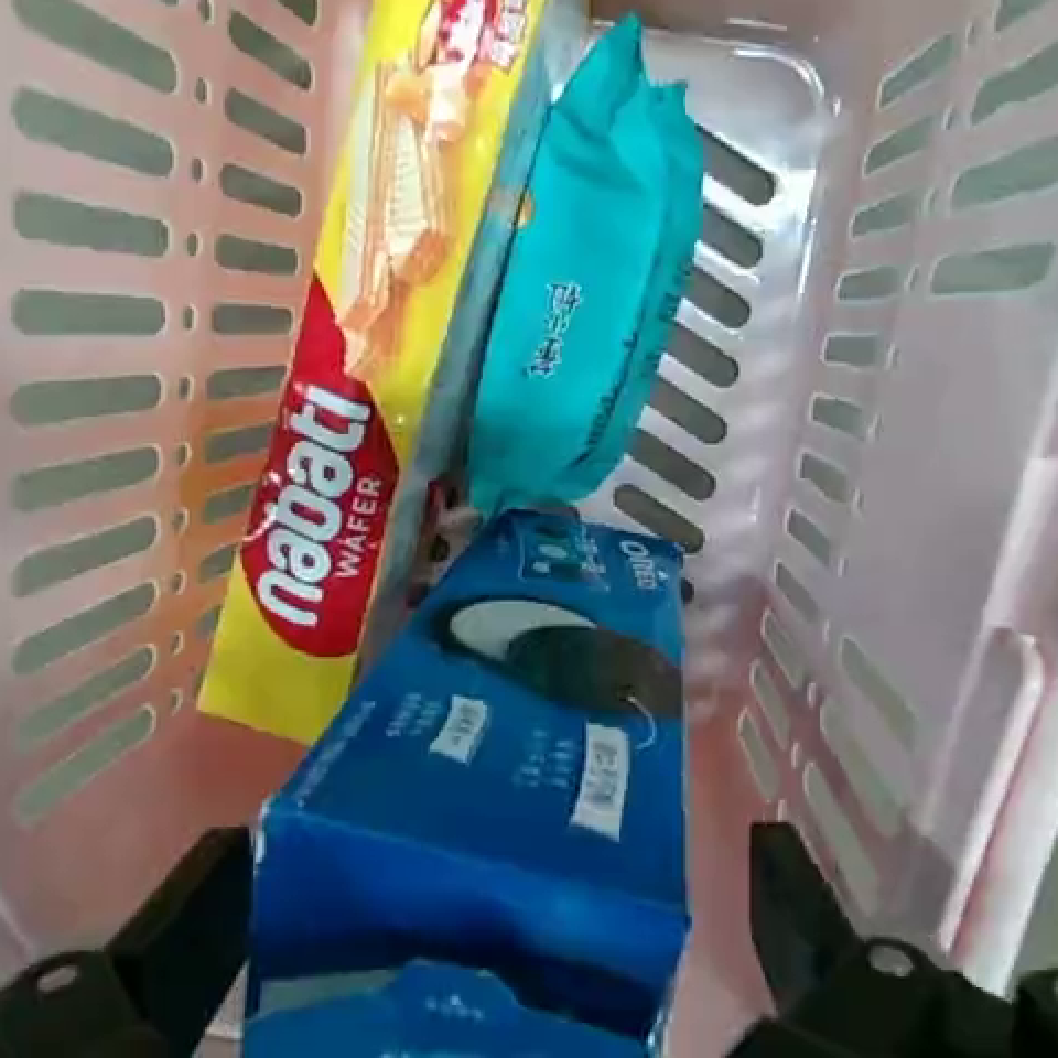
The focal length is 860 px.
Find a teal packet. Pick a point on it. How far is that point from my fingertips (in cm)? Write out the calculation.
Where the fingertips would meet: at (509, 831), depth ≈ 15.6 cm
Teal packet: at (587, 307), depth ≈ 21.7 cm
Forward = object depth - fingertip depth = 21.7 - 15.6 = 6.1 cm
Right of the fingertips ≈ 1.6 cm
Down from the fingertips ≈ -11.2 cm
Distance = sqrt(forward^2 + right^2 + down^2) = sqrt(6.1^2 + 1.6^2 + (-11.2)^2) = 12.9 cm
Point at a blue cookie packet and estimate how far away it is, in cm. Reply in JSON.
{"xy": [490, 838], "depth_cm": 11.6}
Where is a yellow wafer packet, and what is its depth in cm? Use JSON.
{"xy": [366, 419], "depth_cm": 18.1}
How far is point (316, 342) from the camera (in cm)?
18.0
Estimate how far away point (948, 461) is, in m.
0.159
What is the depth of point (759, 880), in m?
0.129
